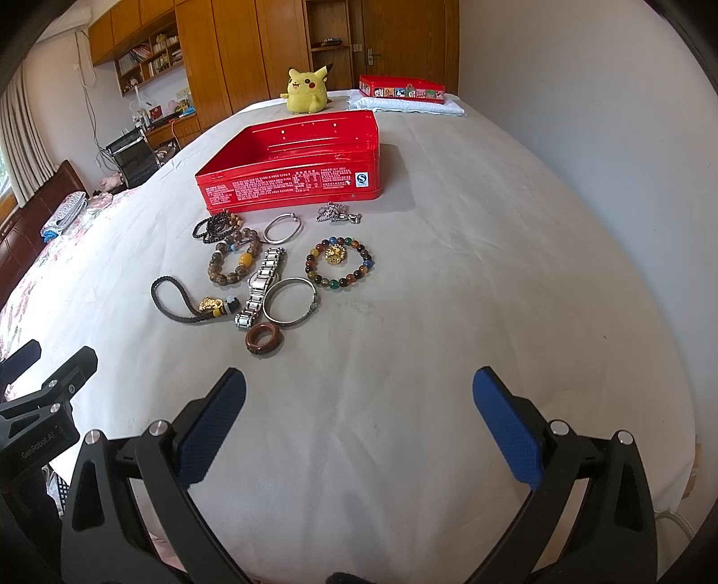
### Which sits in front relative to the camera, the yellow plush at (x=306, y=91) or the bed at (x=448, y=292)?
The bed is closer to the camera.

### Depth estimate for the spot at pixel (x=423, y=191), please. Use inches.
Around 13.5 in.

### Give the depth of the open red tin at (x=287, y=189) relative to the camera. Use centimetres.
32.2 cm or so.

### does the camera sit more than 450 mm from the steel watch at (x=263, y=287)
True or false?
False.

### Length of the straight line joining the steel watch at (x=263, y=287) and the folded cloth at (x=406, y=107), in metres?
About 0.719 m, straight-line.

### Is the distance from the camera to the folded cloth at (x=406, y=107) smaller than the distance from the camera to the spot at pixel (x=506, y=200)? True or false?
False.

